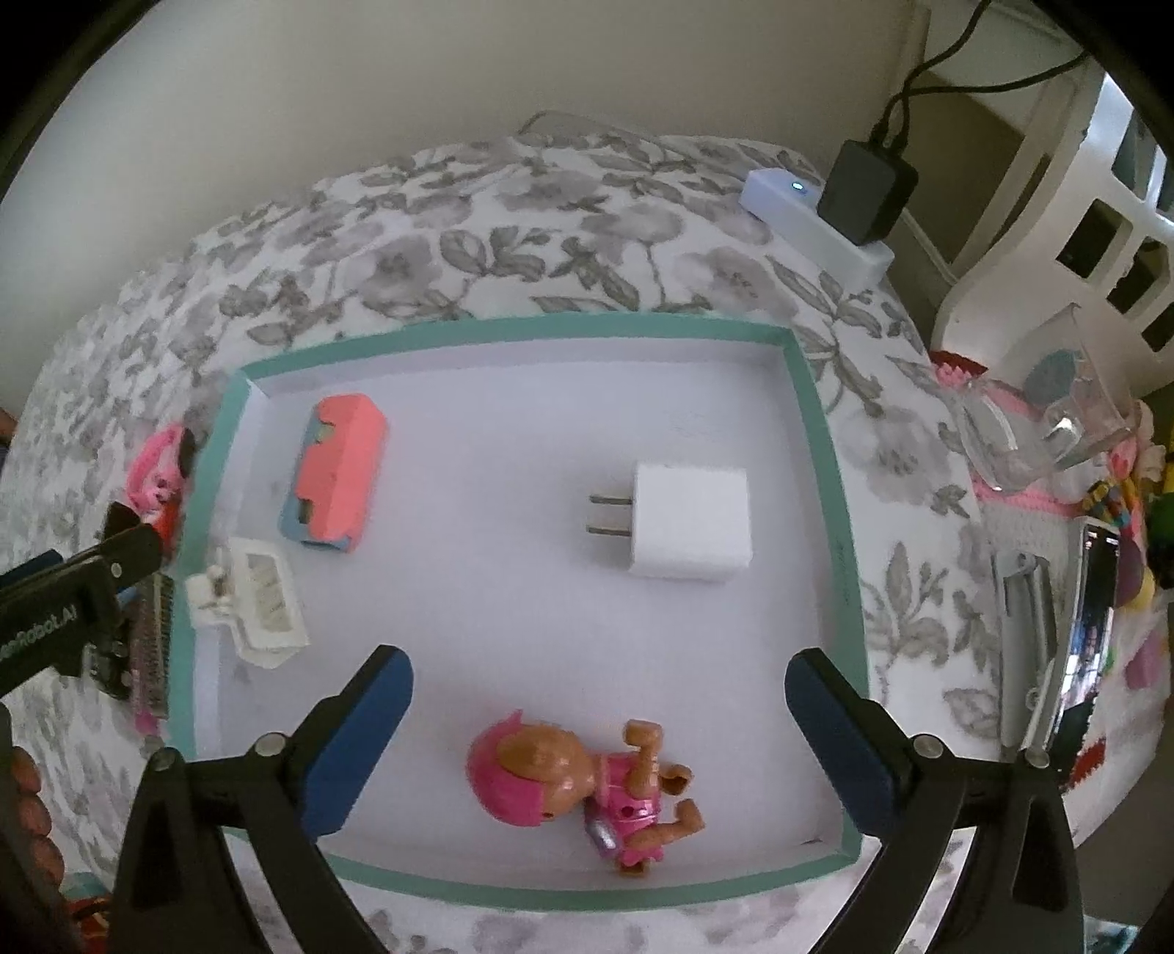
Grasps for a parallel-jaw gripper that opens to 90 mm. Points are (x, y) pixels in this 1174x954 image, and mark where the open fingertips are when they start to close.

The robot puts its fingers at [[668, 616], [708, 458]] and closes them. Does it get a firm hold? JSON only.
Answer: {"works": true}

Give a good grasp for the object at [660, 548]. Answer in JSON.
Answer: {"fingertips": [[599, 530], [759, 534]]}

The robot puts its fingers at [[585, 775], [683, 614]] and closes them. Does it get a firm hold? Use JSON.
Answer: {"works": false, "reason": "finger_hits_object"}

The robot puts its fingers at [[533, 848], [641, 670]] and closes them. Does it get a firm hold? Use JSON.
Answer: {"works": true}

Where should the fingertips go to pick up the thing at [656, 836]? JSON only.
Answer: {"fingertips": [[553, 840], [648, 685]]}

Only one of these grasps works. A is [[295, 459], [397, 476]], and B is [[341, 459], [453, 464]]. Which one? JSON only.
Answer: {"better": "A", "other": "finger_hits_object"}

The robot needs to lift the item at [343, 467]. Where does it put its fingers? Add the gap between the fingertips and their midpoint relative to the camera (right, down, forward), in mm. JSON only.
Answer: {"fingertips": [[280, 492], [404, 470]], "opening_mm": 72, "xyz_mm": [-120, -16, 185]}

